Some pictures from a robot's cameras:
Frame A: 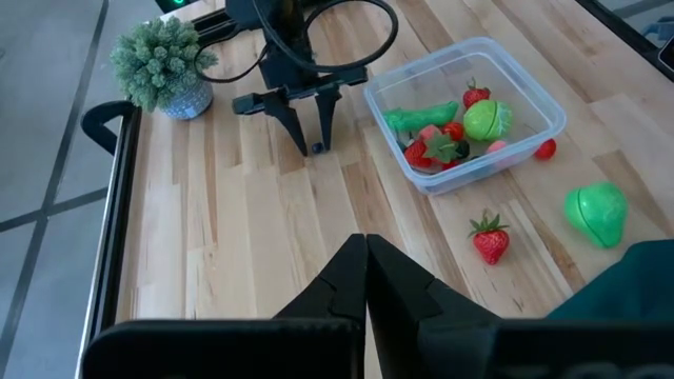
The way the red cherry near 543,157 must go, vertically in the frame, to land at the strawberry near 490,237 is down.
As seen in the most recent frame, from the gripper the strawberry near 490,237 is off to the right.
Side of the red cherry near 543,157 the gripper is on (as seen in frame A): left
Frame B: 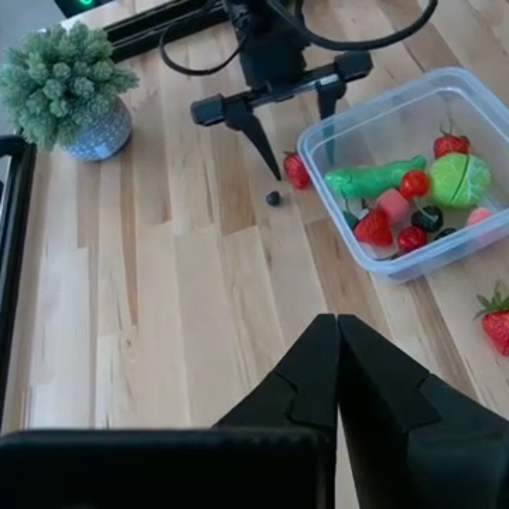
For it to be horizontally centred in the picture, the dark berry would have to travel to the left.
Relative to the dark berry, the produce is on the left in the image.
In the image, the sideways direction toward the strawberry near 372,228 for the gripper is right.
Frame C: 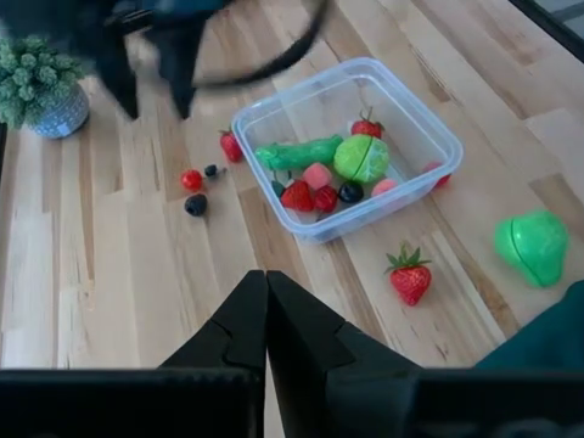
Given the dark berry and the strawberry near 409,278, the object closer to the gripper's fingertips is the strawberry.
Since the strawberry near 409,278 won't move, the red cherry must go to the right in the image to meet it.
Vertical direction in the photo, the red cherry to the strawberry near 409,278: down.
